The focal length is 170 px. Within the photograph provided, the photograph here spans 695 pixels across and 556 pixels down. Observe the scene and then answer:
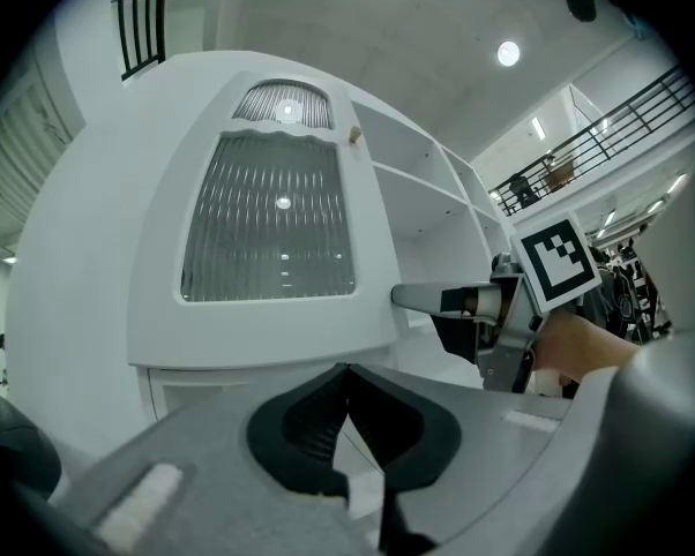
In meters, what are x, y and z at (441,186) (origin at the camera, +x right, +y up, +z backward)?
(0.331, 0.323, -0.532)

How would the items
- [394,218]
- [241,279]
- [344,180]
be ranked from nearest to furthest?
[241,279] < [344,180] < [394,218]

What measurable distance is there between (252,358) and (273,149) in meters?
0.270

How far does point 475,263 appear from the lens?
0.450 metres

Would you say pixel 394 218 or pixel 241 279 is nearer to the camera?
pixel 241 279

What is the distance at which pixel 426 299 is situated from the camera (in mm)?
161

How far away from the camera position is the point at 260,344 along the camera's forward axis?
5.42 inches

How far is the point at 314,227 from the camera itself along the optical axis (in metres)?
0.199

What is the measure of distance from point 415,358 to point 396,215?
0.444 metres

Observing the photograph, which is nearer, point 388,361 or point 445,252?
point 388,361

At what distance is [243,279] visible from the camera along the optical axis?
15.4cm

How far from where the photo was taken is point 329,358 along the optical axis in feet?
0.540

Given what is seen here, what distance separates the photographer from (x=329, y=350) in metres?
0.160

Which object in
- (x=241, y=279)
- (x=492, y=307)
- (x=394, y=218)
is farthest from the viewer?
(x=394, y=218)

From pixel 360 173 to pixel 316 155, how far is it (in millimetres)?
73

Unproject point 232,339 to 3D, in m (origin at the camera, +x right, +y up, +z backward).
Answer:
(-0.099, -0.054, -0.129)

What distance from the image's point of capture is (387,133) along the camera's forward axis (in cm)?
49.8

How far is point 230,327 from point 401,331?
0.179 m

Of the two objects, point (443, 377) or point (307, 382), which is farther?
point (443, 377)

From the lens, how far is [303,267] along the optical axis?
0.181 m

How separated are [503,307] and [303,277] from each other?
0.624 ft

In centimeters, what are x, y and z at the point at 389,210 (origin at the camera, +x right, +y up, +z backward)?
(11.8, 18.8, -46.2)

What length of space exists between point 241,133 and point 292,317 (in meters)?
0.273
